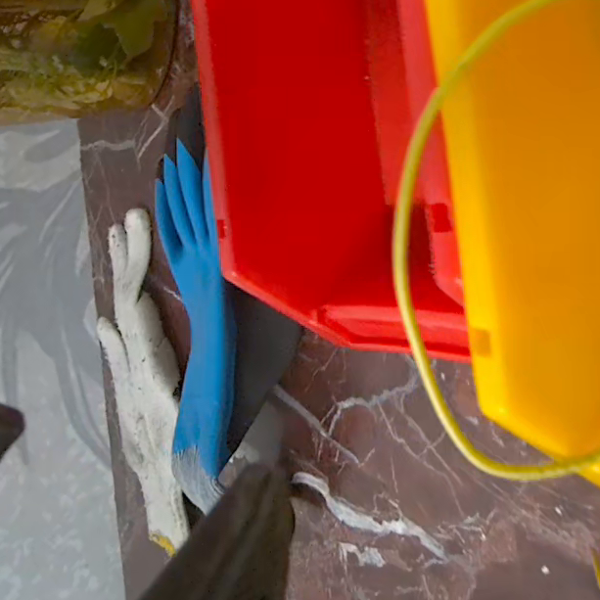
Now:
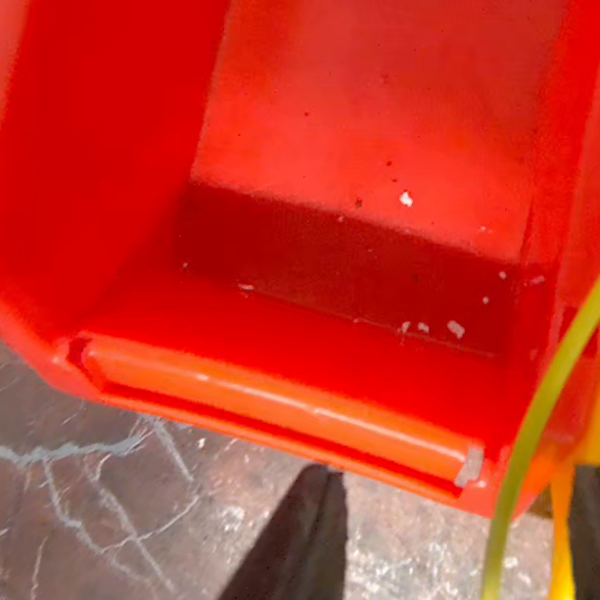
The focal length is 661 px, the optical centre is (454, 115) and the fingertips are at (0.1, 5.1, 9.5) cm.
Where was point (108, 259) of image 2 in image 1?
[335, 264]
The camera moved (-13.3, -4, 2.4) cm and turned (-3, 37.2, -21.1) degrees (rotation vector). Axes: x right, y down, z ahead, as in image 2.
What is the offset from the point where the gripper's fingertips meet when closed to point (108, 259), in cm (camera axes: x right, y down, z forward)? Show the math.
Same point in image 1: (335, 264)
Lens distortion: small
With the camera's turn undone = (335, 264) rotated by (3, -37.2, 21.1) degrees = (-322, 107)
Disparity in x = -322 - 108 = -430 px
Pixels from centre = -322 - 454 = -776 px
Depth = (focal length * move right - pixels from centre * move ahead) / disparity = (661 * (-13.3) - (-776) * 2.4) / (-430) = (-8791.3 - (-1862.4)) / (-430) = -6928.9 / (-430) = 16.1 cm
Right of the camera ~ -8.4 cm
Down from the camera ~ 3.3 cm
From the fingertips = (right, down, depth) - fingertips = (-8.4, 3.3, 16.1) - (0.1, 5.1, 9.5) = (-8.5, -1.8, 6.6) cm
Would closing now pinch that exact spot? no
